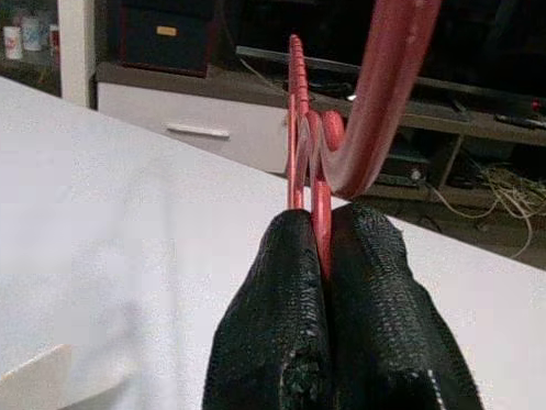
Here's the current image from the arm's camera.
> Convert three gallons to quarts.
Three gallons is 12 quarts.
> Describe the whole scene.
Two black gripper fingers pinch a glossy red, curved object over a plain white surface. Behind it is a low cabinet with a white drawer, a dark screen and some dark boxes or devices on its shelves. Loose cables are bunched up on the right, and a few small containers sit on a shelf at the upper left.
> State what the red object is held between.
The red object is held between the two black gripper fingers.
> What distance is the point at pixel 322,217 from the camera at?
3.4 inches
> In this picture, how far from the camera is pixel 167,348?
11.4 inches
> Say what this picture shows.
A gripper with two black textured fingers holds a red, curved object that looks like a hanger above a white surface, with a low cabinet in the background.
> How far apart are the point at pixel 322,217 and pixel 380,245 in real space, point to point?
0.6 inches
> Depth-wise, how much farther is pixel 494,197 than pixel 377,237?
49.4 inches
